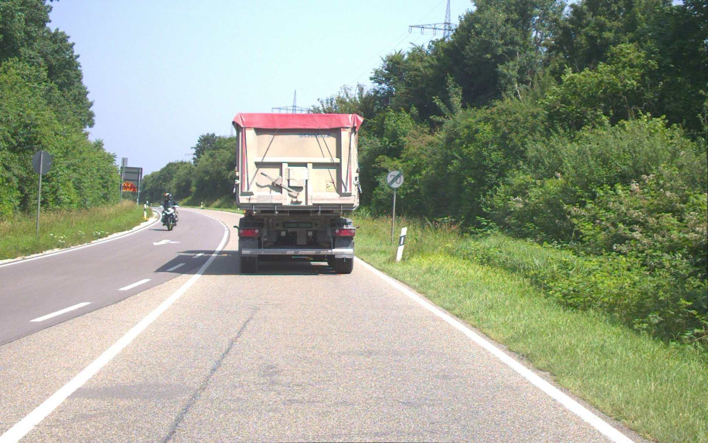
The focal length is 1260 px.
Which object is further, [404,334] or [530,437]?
[404,334]

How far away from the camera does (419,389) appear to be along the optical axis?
10.6 meters

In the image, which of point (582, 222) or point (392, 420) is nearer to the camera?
point (392, 420)

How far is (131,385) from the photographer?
10.7m

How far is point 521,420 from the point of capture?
919 centimetres

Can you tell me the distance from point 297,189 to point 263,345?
11777 millimetres

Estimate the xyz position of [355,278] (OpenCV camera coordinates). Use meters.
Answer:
(0.08, 1.26, 26.36)

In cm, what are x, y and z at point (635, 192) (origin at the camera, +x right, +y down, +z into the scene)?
(635, -55, 2832)

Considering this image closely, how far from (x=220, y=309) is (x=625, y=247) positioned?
11.4 metres

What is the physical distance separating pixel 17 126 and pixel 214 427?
47.1 m

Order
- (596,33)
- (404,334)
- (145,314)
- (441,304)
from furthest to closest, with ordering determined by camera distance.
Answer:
(596,33) > (441,304) > (145,314) > (404,334)

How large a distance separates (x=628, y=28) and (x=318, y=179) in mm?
35667

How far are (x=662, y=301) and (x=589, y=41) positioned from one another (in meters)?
43.7

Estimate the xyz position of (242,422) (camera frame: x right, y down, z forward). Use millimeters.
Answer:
(-771, 1440, 8920)

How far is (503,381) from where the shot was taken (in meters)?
11.2

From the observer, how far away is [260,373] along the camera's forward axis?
37.9 feet

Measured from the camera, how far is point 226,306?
18.9m

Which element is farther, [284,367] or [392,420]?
[284,367]

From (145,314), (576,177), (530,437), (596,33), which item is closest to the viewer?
(530,437)

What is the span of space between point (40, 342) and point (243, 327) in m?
2.75

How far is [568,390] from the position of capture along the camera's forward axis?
35.3 ft

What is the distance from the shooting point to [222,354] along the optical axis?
12841mm

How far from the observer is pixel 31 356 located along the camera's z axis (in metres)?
12.6
